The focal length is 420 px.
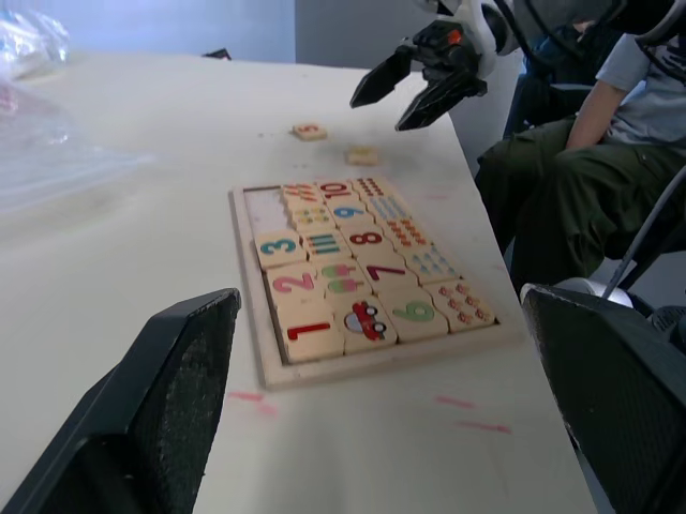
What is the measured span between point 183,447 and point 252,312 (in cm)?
15.2

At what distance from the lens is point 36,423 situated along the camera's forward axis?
0.160m

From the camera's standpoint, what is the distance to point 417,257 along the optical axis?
26.6 cm

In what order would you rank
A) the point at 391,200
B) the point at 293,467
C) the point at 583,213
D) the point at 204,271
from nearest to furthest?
the point at 293,467, the point at 204,271, the point at 391,200, the point at 583,213

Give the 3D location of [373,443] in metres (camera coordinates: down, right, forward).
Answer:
(0.073, 0.012, 0.164)

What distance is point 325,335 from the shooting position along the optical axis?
203 millimetres

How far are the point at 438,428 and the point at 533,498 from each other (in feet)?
0.130

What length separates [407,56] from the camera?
419 millimetres

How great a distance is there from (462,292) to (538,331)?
14.2cm

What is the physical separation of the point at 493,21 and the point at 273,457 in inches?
15.54

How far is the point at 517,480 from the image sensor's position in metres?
0.154

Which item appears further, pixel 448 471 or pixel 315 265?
pixel 315 265

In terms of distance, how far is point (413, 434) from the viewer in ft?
0.551

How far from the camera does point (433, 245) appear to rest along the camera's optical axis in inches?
10.99

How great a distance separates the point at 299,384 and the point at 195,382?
0.116 m

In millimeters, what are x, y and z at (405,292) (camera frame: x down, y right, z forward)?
(21, 35, 235)

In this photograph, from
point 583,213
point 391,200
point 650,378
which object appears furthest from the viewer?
point 583,213

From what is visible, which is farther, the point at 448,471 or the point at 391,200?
the point at 391,200

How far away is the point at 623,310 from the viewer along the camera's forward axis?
7.8 cm

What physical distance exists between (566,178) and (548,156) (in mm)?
140

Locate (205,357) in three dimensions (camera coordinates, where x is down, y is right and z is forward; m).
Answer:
(0.019, -0.026, 0.080)

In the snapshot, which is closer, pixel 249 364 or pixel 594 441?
pixel 594 441

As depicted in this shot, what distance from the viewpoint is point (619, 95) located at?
963 mm
